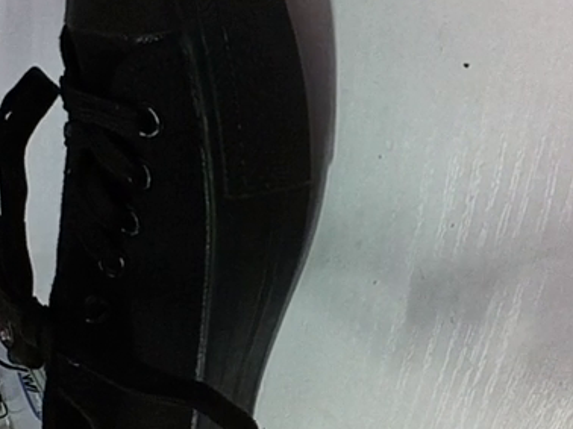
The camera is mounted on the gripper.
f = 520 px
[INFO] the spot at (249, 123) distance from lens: 12 centimeters
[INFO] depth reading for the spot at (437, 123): 11 centimeters
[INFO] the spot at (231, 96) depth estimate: 11 centimeters
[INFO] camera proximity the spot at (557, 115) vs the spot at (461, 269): The spot at (557, 115)
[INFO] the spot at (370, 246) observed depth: 13 centimeters
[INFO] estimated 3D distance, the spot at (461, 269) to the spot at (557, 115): 4 centimeters
